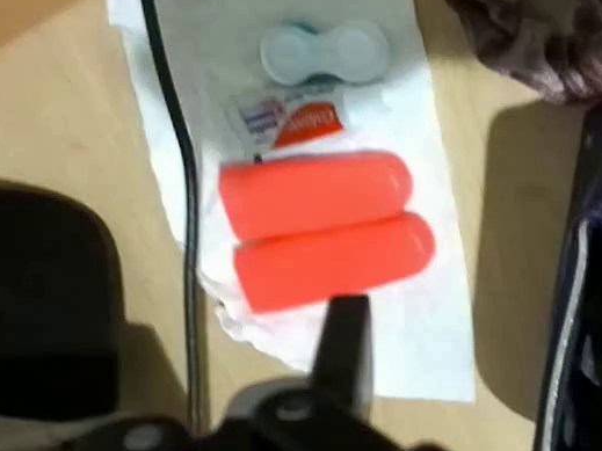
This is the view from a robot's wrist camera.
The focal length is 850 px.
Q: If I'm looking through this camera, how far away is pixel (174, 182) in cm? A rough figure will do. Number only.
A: 51
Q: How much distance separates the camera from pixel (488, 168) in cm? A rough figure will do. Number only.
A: 42
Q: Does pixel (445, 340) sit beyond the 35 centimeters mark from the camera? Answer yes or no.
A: Yes.
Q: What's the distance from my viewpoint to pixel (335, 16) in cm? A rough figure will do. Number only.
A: 43
